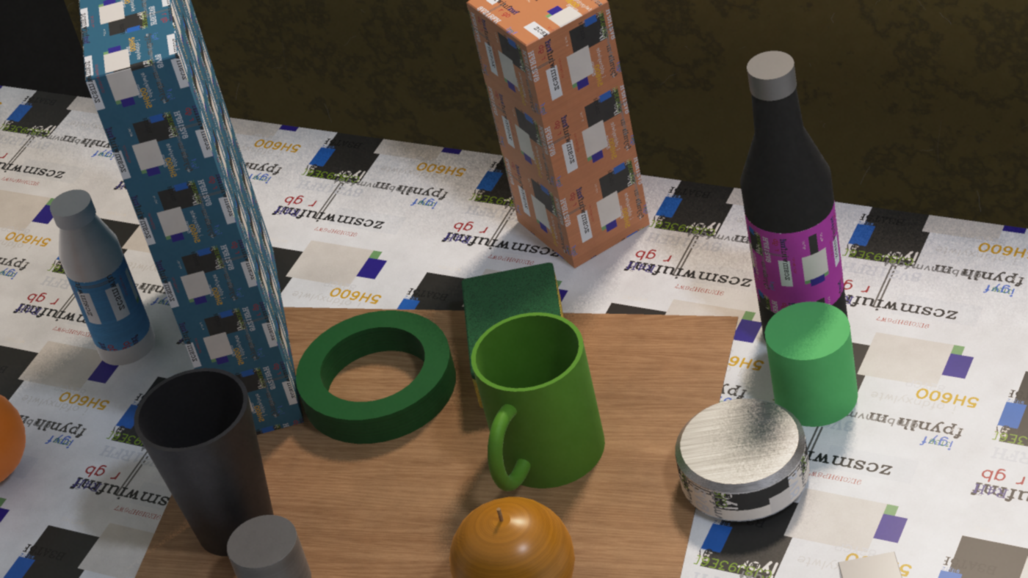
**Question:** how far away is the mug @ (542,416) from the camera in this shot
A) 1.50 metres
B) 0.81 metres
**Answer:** A)

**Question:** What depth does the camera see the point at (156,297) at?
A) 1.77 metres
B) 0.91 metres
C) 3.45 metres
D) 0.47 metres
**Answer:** A)

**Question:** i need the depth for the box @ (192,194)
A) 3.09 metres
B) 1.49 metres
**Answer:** B)

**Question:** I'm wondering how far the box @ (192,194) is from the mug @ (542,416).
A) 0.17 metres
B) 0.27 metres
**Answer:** B)

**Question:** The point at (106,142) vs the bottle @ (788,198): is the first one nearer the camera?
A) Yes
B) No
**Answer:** B)

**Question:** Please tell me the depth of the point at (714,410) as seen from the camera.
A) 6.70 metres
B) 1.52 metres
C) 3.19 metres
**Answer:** B)

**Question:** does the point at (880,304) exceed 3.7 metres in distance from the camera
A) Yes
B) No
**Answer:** B)

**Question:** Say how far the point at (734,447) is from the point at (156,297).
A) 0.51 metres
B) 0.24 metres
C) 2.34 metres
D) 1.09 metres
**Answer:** A)

